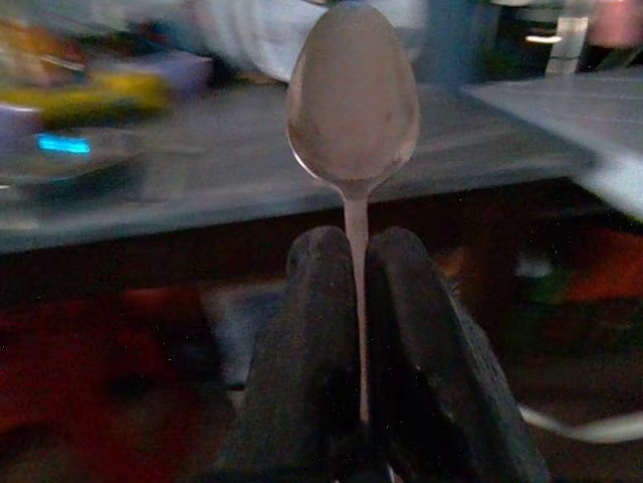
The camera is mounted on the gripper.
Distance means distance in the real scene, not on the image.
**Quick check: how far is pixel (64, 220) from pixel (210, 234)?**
About 13.5 centimeters

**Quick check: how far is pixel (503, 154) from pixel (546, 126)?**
About 11.1 centimeters

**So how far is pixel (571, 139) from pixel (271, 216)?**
About 30.6 centimeters

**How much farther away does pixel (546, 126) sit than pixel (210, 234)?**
About 9.5 centimeters

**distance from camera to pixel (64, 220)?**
About 35.9 centimeters

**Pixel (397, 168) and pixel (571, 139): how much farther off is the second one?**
About 28.3 centimeters

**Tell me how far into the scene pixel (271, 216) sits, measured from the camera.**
About 33.8 centimeters

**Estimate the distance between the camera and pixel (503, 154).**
About 37.3 centimeters

